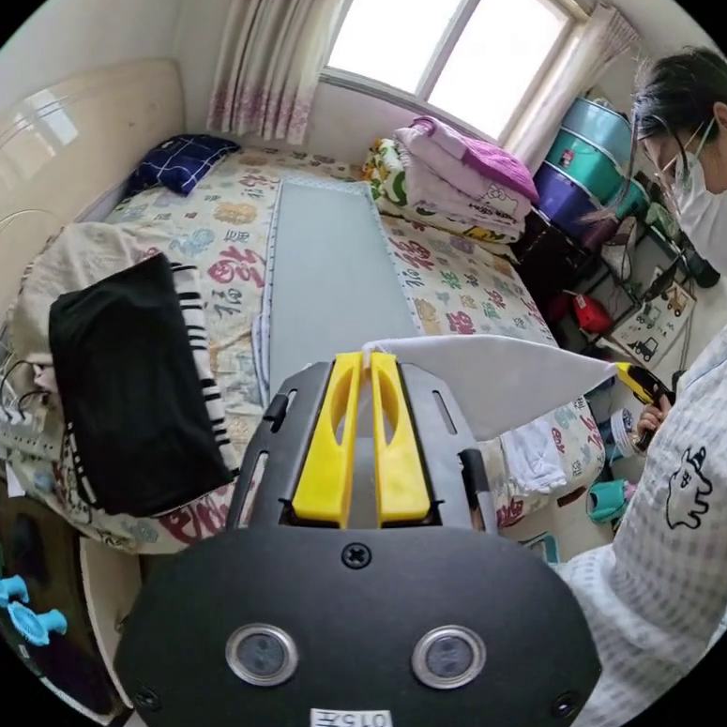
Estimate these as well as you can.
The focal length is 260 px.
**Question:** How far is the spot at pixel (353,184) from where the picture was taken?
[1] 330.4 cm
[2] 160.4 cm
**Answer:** [2]

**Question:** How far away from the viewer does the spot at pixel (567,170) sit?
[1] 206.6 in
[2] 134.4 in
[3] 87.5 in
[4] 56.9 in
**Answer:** [4]

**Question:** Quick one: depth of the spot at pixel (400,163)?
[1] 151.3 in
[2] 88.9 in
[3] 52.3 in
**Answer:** [3]

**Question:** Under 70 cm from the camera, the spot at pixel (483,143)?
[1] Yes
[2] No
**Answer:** [2]

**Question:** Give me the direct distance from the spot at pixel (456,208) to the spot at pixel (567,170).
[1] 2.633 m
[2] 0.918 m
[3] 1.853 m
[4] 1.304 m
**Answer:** [4]

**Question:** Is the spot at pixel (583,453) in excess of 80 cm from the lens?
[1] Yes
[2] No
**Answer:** [1]

